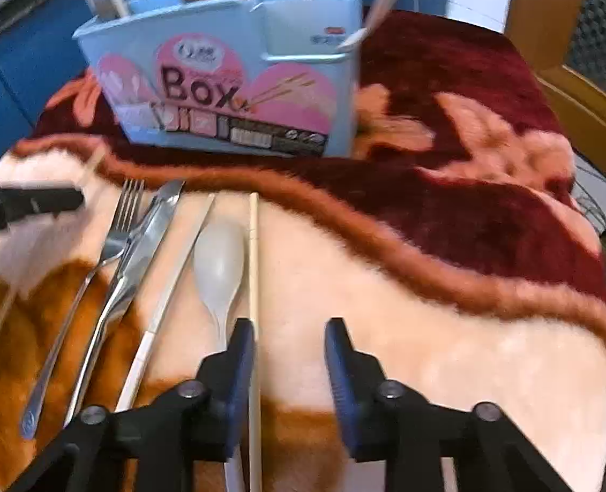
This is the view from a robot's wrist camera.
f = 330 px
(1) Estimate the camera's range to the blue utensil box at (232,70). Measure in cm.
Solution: 16.0
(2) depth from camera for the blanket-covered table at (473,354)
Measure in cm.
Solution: 13.2
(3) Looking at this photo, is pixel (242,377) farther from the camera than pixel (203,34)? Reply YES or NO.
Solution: NO
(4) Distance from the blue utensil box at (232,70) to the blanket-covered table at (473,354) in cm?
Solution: 19.0
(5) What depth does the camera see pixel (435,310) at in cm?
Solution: 14.5
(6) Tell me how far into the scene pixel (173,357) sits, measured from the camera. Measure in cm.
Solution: 14.3
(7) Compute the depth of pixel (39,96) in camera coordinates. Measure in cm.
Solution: 50.7
